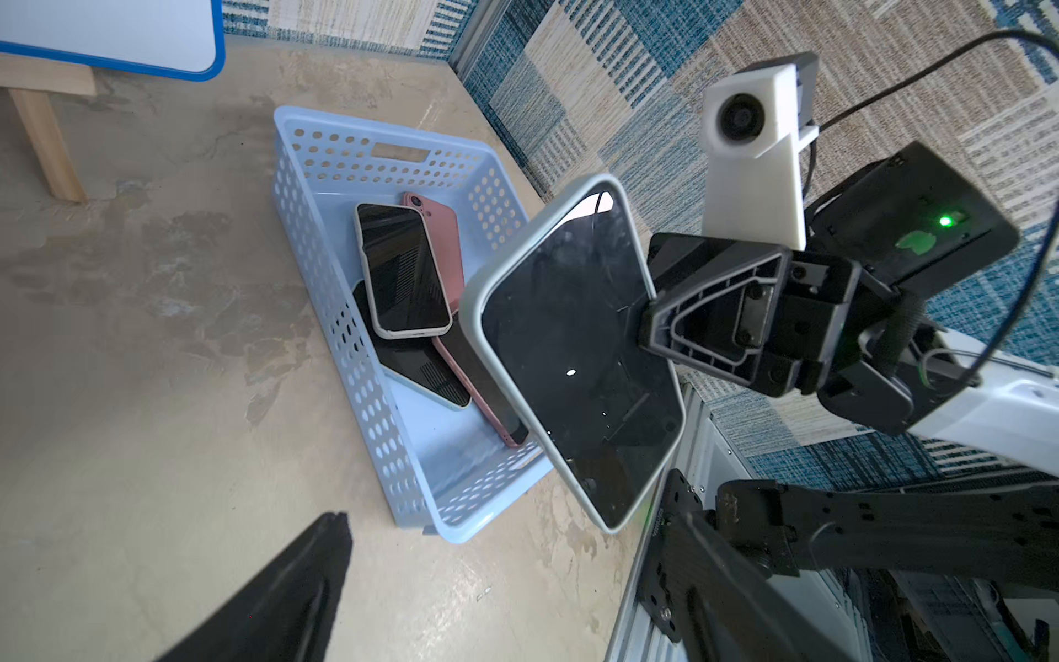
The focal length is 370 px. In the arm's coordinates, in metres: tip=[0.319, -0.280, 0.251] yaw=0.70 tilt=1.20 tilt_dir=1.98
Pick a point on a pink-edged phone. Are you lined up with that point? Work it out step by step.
Pink-edged phone: pixel (443, 226)
Where the gripper would land if lowered straight down: (309, 581)
Offset right in the picture ~ 0.043 m
Offset up in the picture ~ 0.337 m
Picture right, in the arm's axes = (cos(yaw), sin(yaw)) = (cos(0.70), sin(0.70)) = (0.765, 0.644)
Picture up, in the arm's axes = (-sin(yaw), cos(yaw)) = (-0.644, 0.765)
Move = offset right * picture right + offset up * picture up = 0.043 * (0.765, 0.644) + 0.337 * (-0.644, 0.765) = (-0.184, 0.285) m
New position = tip + move = (0.319, -0.280) + (-0.184, 0.285) = (0.135, 0.005) m
Length of the move = sqrt((-0.184)**2 + 0.285**2) = 0.339 m
Lined up (within 0.02 m)? 0.339 >= 0.02, so no
